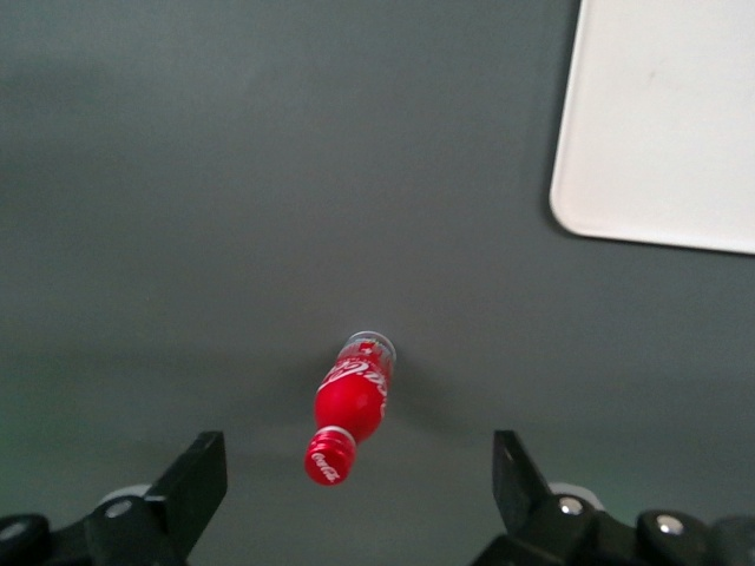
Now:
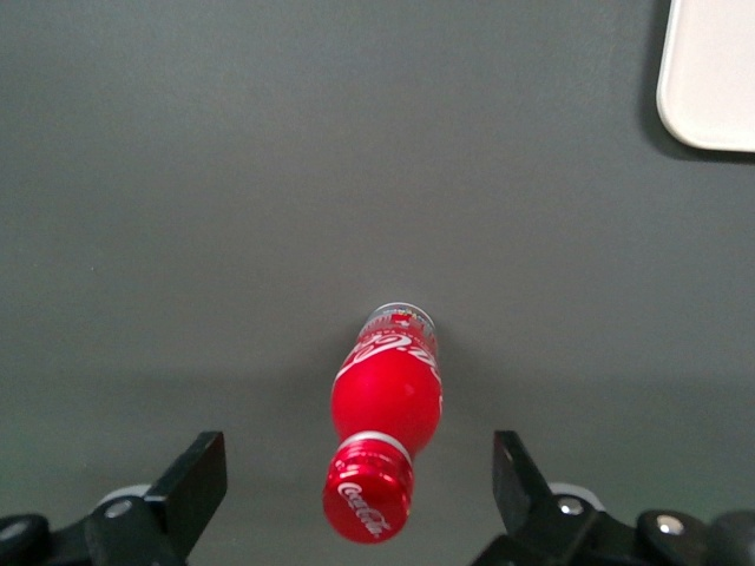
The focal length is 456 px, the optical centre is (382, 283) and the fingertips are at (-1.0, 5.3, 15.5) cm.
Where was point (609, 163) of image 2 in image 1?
[518, 239]
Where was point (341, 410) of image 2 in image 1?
[315, 411]
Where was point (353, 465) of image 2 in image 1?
[321, 443]
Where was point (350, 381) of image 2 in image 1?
[326, 393]
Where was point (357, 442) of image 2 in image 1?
[325, 431]
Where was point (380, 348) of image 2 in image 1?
[346, 372]
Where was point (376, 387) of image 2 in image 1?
[341, 399]
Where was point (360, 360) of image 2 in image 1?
[333, 380]
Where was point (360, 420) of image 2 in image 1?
[329, 418]
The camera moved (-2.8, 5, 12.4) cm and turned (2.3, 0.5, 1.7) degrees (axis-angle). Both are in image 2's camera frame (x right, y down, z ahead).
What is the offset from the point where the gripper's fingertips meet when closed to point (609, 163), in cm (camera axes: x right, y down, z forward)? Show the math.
In image 1: (518, 239)
Lens distortion: small
With the camera's turn undone = (518, 239) rotated by (-2.3, -0.5, -1.7) degrees = (512, 254)
Parallax in x = 512 − 609 = -97 px
Pixels from centre = 512 − 382 = 130 px
Depth = (focal length × move right − pixels from centre × move ahead) / parallax = (456 × (-2.8) − 130 × 12.4) / (-97) = (-1276.8 − 1612) / (-97) = -2888.8 / (-97) = 29.8 cm
Right of the camera ≈ 14.9 cm
Down from the camera ≈ -8.0 cm
Offset = (right, down, depth) − fingertips = (14.9, -8.0, 29.8) − (-1.0, 5.3, 15.5) = (15.9, -13.3, 14.3) cm
Would closing now pinch that exact spot? no
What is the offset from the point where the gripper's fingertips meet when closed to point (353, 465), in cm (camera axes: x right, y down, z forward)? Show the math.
In image 1: (321, 443)
Lens distortion: small
With the camera's turn undone = (321, 443) rotated by (-2.3, -0.5, -1.7) degrees = (321, 466)
Parallax in x = 321 − 353 = -32 px
Pixels from centre = 321 − 382 = -61 px
Depth = (focal length × move right − pixels from centre × move ahead) / parallax = (456 × (-2.8) − (-61) × 12.4) / (-32) = (-1276.8 − (-756.4)) / (-32) = -520.4 / (-32) = 16.3 cm
Right of the camera = (x − centre x) × depth / focal length = (353 − 382) × 16.3 / 456 = -1.0 cm
Down from the camera = (y − centre y) × depth / focal length = (465 − 283) × 16.3 / 456 = 6.5 cm
Offset = (right, down, depth) − fingertips = (-1.0, 6.5, 16.3) − (-1.0, 5.3, 15.5) = (0.0, 1.2, 0.8) cm
Would closing now pinch that exact spot? maybe
